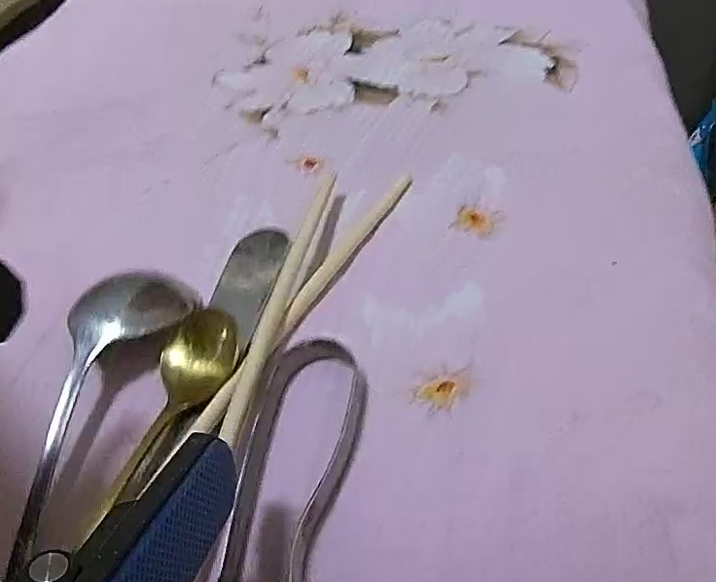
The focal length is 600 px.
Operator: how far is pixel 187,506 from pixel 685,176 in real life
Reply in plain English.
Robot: In the real scene, pixel 685,176 and pixel 187,506 are separated by 21 centimeters, point to point.
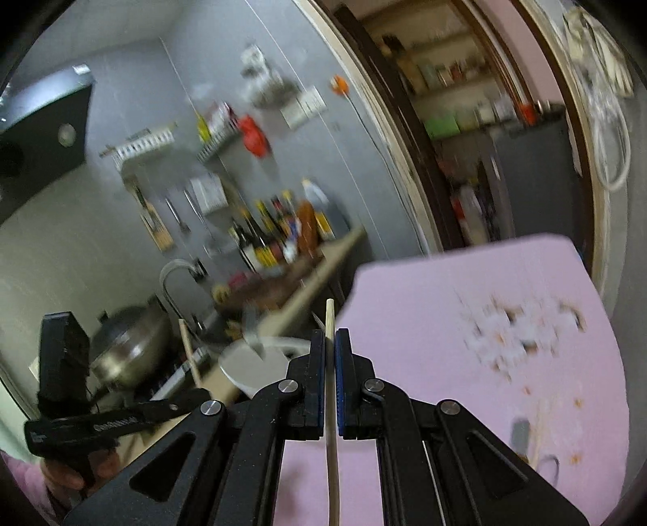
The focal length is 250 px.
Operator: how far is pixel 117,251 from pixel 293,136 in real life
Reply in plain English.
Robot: In the real scene, pixel 293,136 and pixel 117,251 are separated by 79 centimeters, point to point.
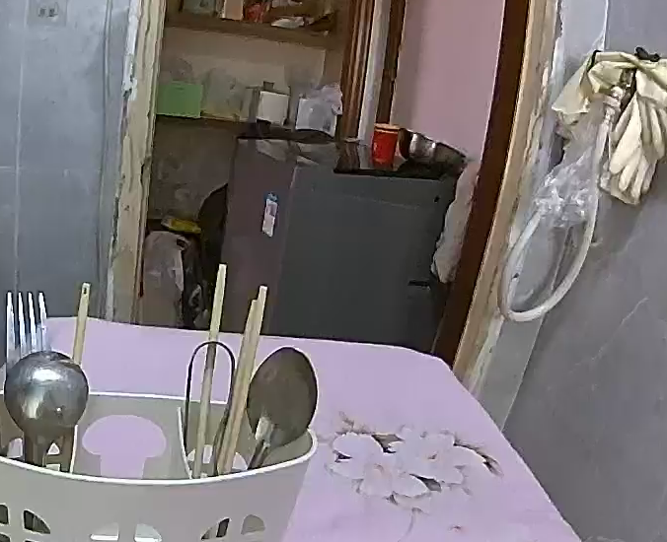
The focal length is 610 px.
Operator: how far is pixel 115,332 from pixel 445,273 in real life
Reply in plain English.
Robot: In the real scene, pixel 445,273 and pixel 115,332 are separated by 106 centimeters, point to point.
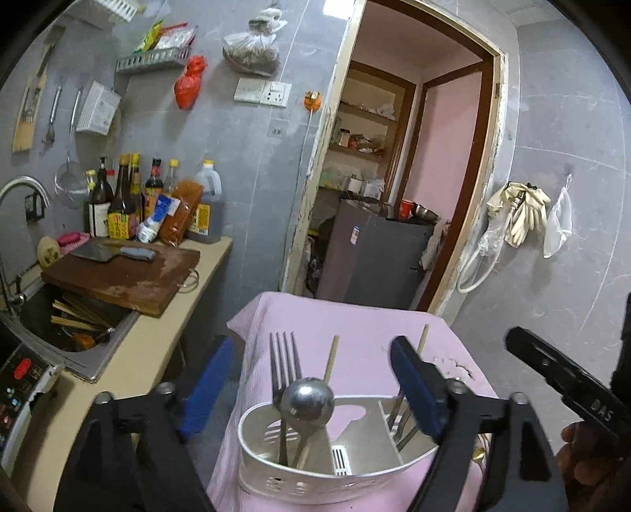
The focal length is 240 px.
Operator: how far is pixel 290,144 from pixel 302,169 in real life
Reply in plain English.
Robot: In the real scene, pixel 302,169 and pixel 290,144 are separated by 9 centimeters, point to point.
